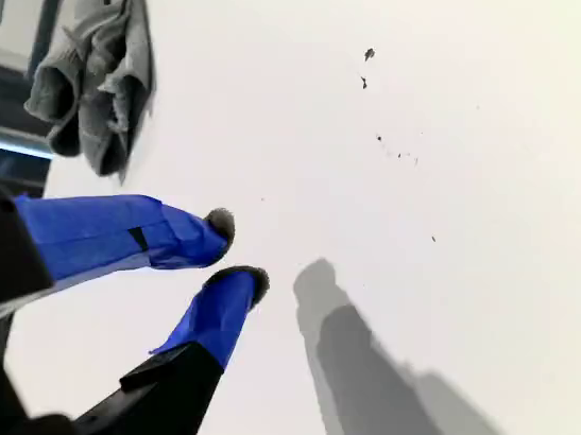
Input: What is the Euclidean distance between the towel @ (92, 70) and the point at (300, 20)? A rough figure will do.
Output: 302 millimeters
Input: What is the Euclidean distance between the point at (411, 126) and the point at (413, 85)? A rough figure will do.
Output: 12 millimeters
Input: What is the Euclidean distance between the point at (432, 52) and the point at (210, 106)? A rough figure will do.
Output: 143 millimeters
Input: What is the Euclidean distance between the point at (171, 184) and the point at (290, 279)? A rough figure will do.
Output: 139 millimeters
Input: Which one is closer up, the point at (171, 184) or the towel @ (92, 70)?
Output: the point at (171, 184)
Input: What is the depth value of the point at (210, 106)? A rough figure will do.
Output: 248 millimeters
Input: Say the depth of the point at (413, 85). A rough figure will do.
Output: 132 millimeters
